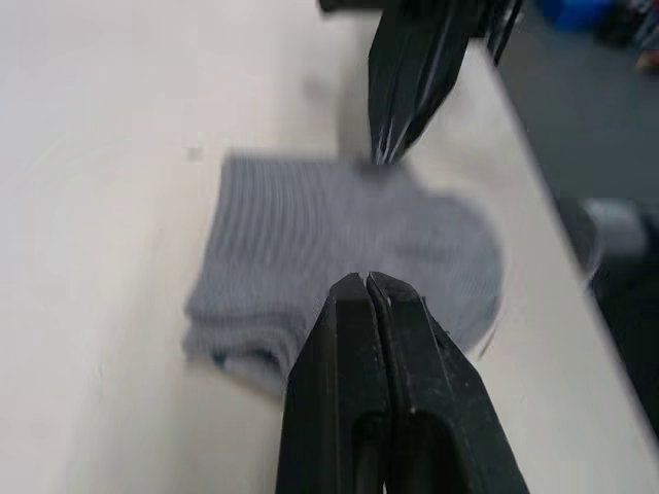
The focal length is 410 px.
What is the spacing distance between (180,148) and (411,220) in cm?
11.1

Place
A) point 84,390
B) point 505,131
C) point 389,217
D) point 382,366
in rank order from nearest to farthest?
point 382,366
point 84,390
point 389,217
point 505,131

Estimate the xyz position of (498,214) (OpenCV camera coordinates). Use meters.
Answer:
(0.071, -0.013, 0.170)

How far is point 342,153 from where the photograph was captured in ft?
0.615

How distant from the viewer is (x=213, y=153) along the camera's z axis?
0.186m

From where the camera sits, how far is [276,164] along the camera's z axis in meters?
0.176

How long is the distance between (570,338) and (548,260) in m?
0.032

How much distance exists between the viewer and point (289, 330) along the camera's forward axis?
12.2 cm

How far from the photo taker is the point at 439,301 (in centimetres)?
13.5

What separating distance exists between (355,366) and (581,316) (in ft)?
0.388

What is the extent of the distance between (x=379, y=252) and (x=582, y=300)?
7.7 centimetres

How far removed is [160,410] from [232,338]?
2.9cm

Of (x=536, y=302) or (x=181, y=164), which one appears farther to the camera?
(x=181, y=164)

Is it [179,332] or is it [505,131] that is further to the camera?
[505,131]

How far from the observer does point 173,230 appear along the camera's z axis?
0.158 m

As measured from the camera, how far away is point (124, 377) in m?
0.125

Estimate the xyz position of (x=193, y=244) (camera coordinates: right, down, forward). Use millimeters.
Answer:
(-52, 0, 153)

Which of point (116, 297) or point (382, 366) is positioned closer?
point (382, 366)

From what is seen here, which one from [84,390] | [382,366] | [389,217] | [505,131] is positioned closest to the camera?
[382,366]

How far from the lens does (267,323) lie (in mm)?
125

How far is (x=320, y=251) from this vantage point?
0.144m

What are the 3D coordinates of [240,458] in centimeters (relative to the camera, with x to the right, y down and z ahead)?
(-2.5, 5.9, 11.2)

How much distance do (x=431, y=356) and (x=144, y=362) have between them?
9.9cm
